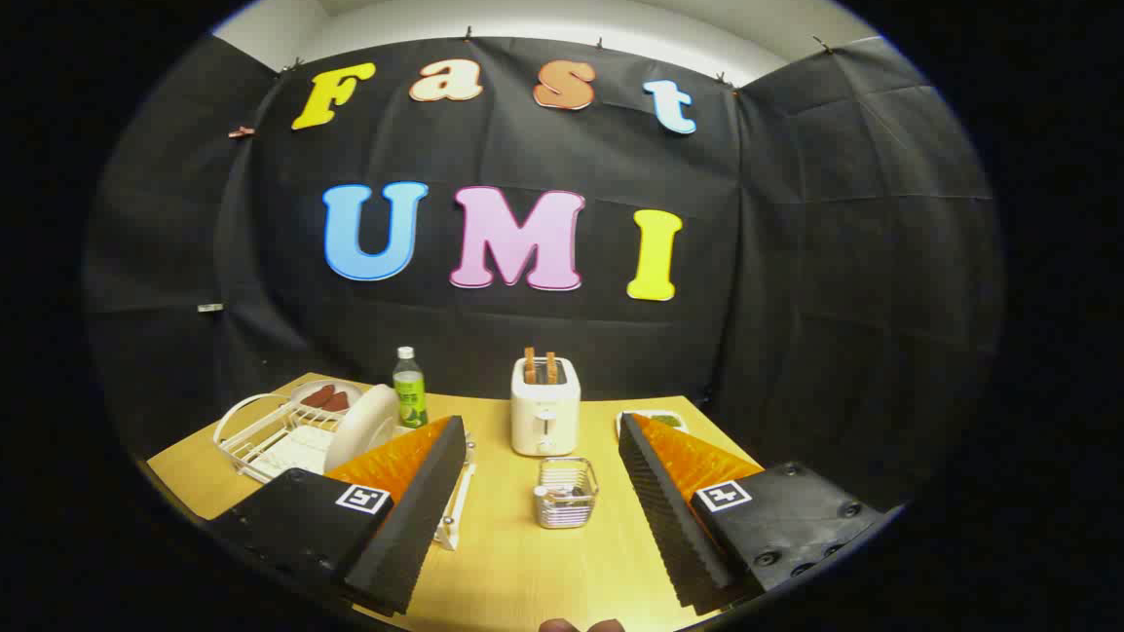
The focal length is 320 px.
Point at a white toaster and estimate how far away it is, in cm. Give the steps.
Position in the image: (543, 401)
Opposite edges: (510, 407), (579, 407)
Size in pixels = 579 - 510 = 69 px
True size ≈ 11.5 cm
Depth = focal length * true size / size in pixels = 320 * 11.5 / 69 = 53.3 cm
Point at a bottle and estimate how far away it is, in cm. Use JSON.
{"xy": [408, 377], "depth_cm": 54.4}
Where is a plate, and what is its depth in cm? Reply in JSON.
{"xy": [309, 387], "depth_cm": 60.4}
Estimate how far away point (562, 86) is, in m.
0.799
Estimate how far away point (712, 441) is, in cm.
54.9
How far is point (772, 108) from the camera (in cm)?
73.1
